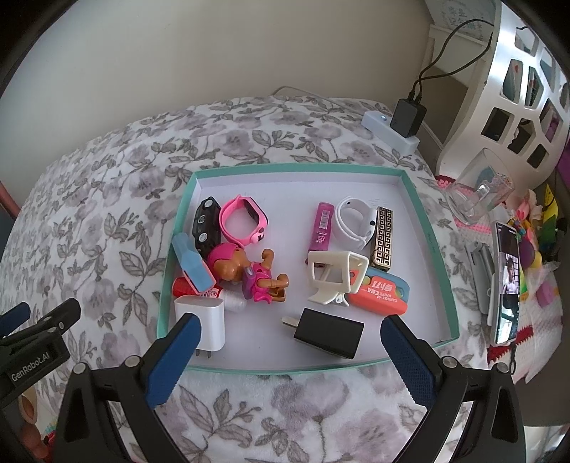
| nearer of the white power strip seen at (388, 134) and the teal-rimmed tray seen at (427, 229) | teal-rimmed tray |
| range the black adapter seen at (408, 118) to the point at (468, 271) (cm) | 26 |
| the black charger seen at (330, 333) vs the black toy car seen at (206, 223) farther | black toy car |
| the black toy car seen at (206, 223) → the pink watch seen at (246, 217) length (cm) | 5 |
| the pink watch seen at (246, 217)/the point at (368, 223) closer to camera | point at (368, 223) |
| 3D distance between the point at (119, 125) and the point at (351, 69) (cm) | 67 |
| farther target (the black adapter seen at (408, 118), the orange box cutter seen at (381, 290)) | black adapter |
